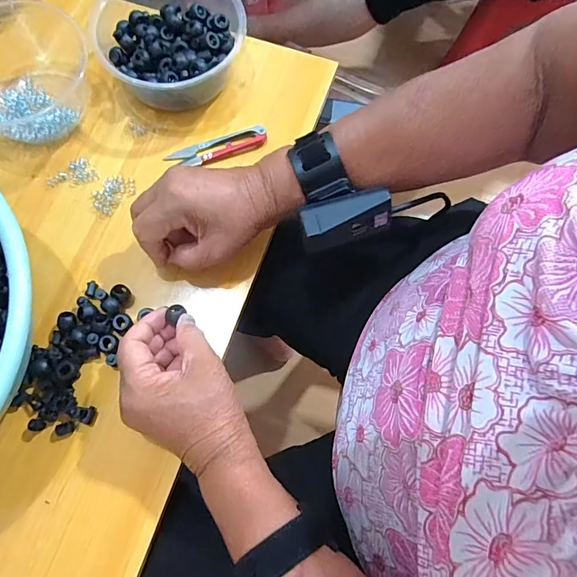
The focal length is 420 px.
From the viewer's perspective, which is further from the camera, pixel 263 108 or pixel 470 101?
pixel 263 108

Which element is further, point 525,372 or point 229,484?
point 229,484

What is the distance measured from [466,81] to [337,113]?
0.44 meters

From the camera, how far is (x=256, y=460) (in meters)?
0.28

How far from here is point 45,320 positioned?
35.6 cm

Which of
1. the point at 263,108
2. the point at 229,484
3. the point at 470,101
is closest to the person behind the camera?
the point at 229,484

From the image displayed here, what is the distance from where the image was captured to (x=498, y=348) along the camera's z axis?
19.2 cm

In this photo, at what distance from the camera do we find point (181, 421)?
0.28 metres

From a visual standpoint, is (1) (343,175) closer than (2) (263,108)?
Yes

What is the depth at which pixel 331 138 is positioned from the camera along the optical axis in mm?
329

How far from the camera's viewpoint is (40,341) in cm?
34.7

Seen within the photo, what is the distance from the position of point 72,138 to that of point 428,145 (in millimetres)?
339

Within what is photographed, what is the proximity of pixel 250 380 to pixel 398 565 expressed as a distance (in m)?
0.55

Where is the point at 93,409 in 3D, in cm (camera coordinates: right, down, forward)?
(-16.4, 10.2, 33.3)

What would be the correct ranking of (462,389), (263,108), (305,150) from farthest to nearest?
(263,108)
(305,150)
(462,389)

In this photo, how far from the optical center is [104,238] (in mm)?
382

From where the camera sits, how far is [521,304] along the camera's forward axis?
0.639 ft

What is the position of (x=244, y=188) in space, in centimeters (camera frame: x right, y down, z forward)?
(-3.5, -7.7, 32.8)

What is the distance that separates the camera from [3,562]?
29.5cm

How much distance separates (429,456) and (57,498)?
0.29 metres

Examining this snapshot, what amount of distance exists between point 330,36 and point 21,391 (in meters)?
0.95

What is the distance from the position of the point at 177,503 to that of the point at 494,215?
311 mm

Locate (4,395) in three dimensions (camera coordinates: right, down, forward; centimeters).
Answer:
(-18.9, 7.1, 26.1)
